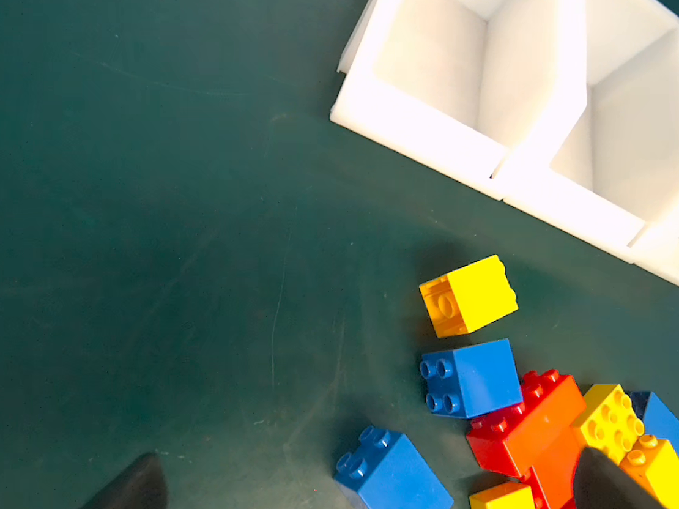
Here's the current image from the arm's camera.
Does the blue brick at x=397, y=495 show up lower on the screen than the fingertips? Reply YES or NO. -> YES
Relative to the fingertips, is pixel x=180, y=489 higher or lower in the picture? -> lower
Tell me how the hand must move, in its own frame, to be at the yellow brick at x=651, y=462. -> 6.5 in to the right; 5.8 in down; 3.5 in forward
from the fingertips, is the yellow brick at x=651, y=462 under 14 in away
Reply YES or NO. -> YES
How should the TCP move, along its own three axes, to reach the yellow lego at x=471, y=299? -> 2.2 in to the right; 2.1 in down; 4.6 in forward
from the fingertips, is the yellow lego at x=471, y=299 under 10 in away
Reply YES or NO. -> YES
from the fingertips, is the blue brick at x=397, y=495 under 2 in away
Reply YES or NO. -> NO
